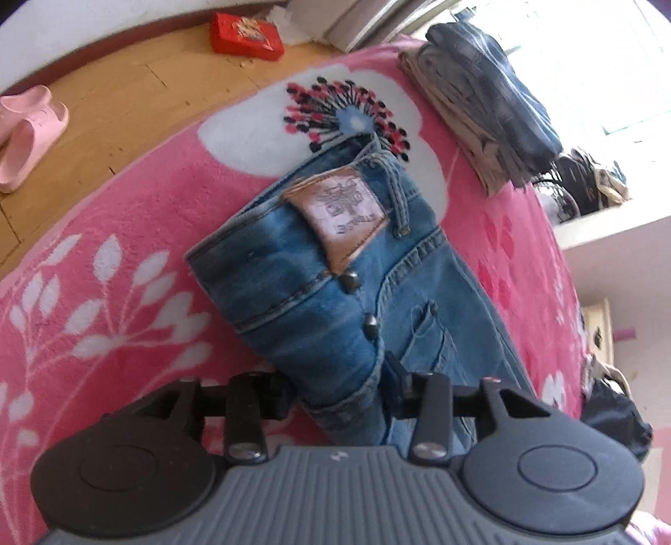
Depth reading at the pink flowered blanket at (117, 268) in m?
0.121
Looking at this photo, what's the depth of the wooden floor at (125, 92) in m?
0.536
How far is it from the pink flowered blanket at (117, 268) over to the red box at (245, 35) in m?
1.034
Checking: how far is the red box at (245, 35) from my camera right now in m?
0.737
